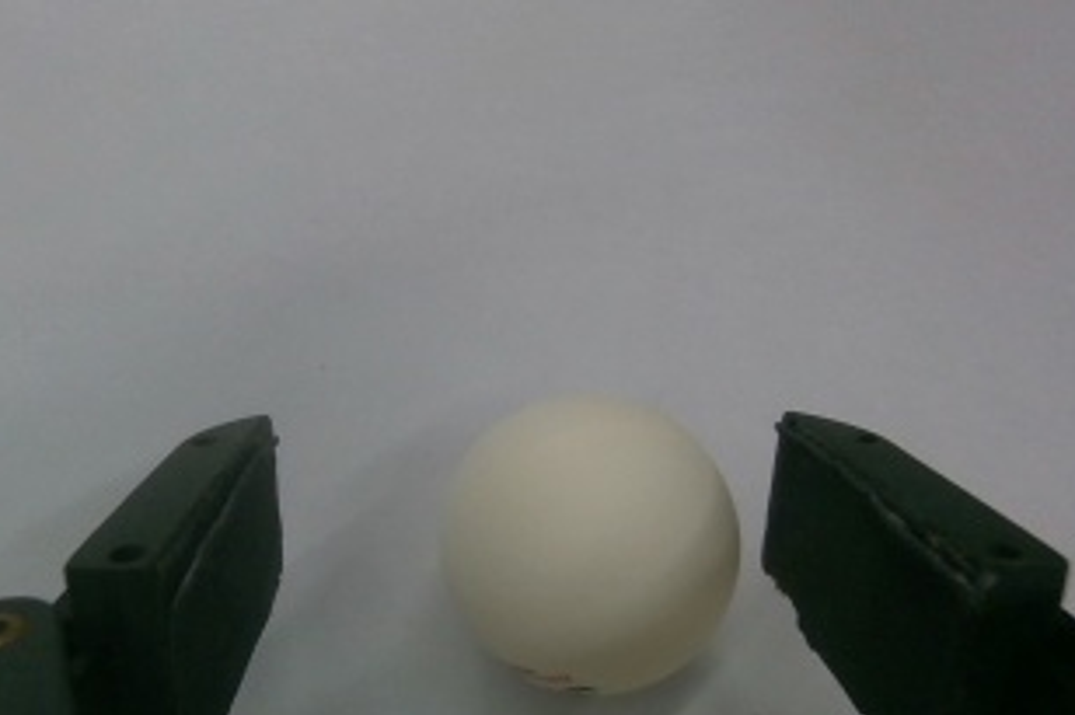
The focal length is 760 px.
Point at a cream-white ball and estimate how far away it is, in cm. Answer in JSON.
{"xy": [591, 542], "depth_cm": 8.7}
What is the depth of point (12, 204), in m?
0.156
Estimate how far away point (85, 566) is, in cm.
6.4
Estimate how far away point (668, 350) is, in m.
0.153
